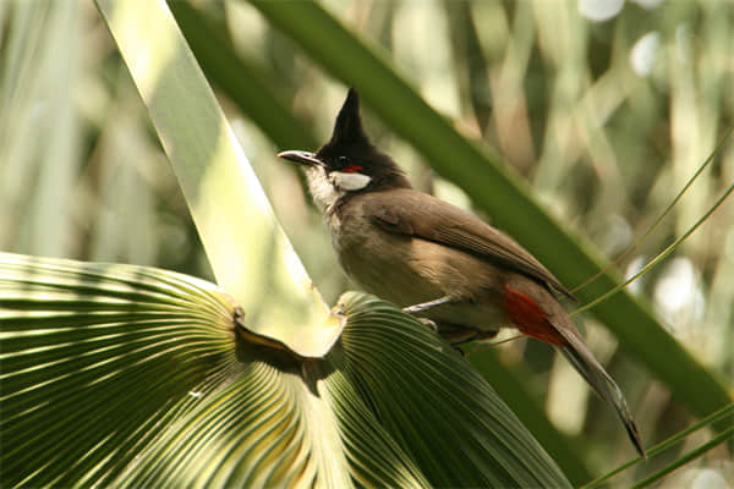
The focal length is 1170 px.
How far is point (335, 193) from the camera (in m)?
0.496
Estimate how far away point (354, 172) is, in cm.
50.5
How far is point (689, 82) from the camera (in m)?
0.477
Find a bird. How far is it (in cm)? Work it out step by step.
Pixel: (439, 257)
Opposite edges: (289, 150), (645, 455)
Apparent size = √((645 - 289)² + (455 - 150)²) = 469 px
Physical size ≈ 18.0 cm
Depth = focal length × physical size / apparent size = 1170 × 18.0 / 469 = 44.9 cm
